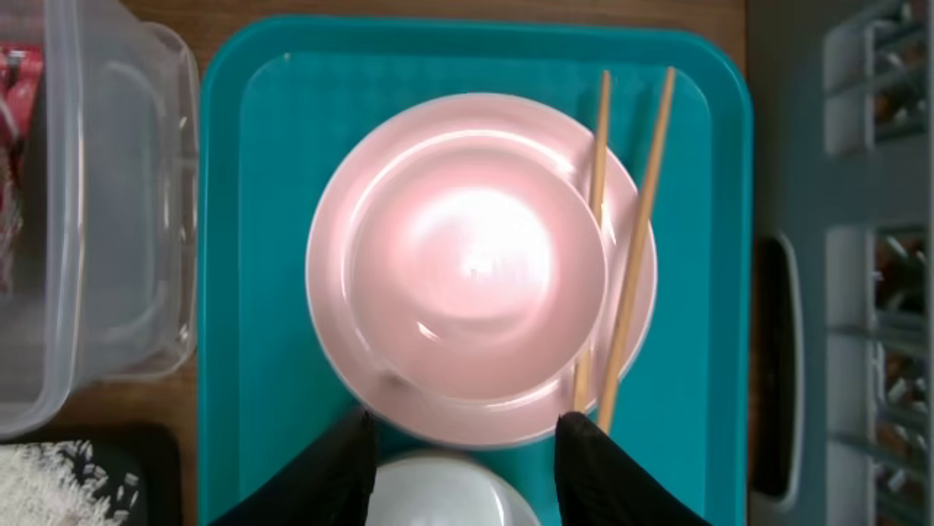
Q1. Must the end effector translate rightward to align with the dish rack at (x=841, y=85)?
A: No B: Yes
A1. B

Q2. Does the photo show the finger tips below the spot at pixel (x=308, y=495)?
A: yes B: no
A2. B

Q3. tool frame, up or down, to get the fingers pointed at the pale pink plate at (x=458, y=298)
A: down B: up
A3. A

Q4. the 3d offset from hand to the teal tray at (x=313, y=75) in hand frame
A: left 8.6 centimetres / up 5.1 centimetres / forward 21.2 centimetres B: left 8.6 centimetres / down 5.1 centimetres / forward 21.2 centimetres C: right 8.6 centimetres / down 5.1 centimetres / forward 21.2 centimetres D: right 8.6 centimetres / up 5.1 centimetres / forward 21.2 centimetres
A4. A

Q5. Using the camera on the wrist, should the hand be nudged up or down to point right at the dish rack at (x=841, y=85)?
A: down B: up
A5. B

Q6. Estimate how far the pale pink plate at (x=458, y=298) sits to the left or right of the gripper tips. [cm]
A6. Left 0.5 centimetres.

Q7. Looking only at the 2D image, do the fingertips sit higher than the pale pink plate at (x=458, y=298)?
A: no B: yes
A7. A

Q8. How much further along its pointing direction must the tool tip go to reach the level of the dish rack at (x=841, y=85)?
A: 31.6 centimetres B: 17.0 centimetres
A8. B

